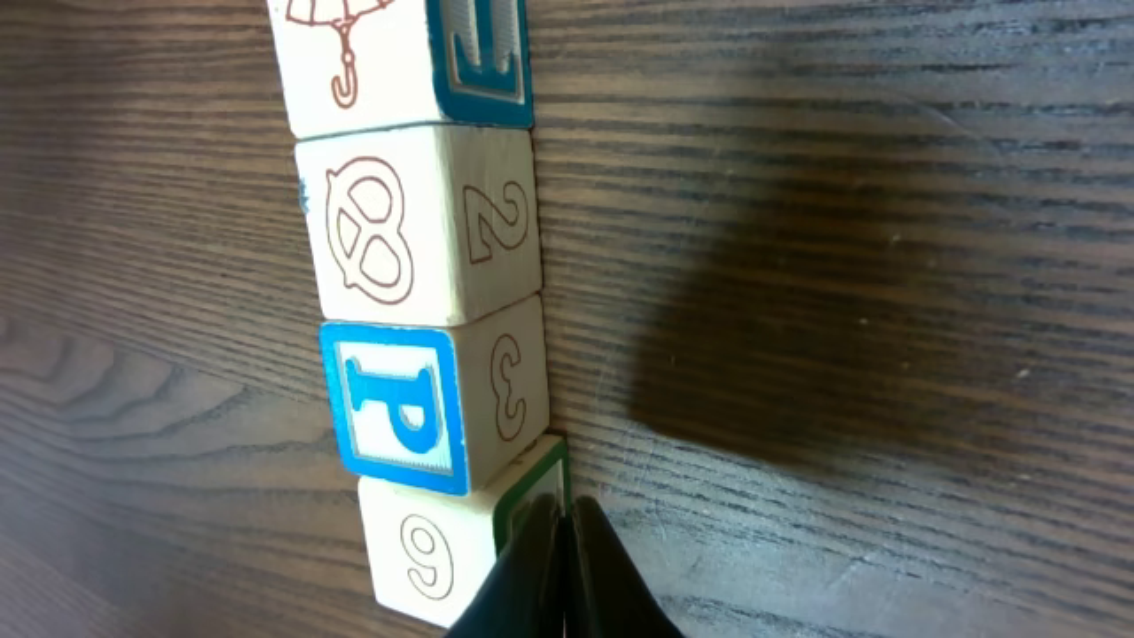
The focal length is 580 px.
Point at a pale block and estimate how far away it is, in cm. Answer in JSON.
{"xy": [392, 62], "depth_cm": 8.4}
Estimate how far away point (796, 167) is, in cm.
9.0
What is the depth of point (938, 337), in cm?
8.7
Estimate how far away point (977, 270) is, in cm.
8.3
